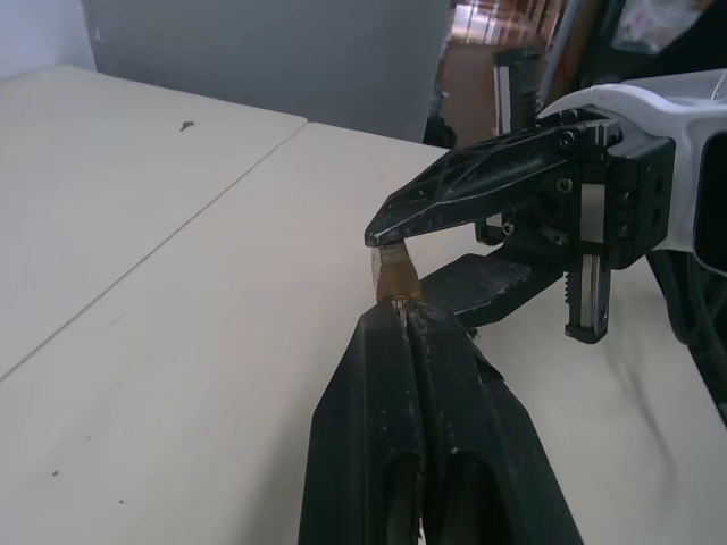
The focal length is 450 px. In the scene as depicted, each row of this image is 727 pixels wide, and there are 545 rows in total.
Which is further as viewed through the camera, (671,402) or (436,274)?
(671,402)

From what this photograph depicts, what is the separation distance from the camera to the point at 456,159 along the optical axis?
0.127 meters

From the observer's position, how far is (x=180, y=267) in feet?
1.002

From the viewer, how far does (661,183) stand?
0.433 ft

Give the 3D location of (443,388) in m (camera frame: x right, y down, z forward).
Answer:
(0.011, 0.017, 0.064)

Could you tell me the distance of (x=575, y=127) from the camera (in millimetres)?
129

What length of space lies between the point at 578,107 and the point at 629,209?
4.1cm

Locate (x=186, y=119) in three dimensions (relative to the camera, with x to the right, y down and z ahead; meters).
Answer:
(-0.208, -0.180, 0.518)

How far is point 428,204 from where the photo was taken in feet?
0.376

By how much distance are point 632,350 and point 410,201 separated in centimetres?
25.4

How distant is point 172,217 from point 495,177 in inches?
11.70

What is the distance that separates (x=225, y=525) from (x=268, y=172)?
1.078ft

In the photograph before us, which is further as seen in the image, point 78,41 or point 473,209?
point 78,41

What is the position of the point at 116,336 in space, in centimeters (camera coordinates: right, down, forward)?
(-14.1, 3.6, 25.2)

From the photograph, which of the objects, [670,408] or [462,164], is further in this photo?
[670,408]

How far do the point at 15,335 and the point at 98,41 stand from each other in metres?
0.596

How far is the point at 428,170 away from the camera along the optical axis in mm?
126

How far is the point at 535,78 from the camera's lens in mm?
158

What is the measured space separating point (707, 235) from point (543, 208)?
46 mm

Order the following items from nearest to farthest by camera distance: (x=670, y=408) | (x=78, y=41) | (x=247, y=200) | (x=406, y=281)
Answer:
1. (x=406, y=281)
2. (x=670, y=408)
3. (x=247, y=200)
4. (x=78, y=41)

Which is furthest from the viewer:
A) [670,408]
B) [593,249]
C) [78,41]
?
[78,41]

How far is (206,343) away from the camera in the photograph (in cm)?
25.6

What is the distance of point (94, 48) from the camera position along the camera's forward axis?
663 mm
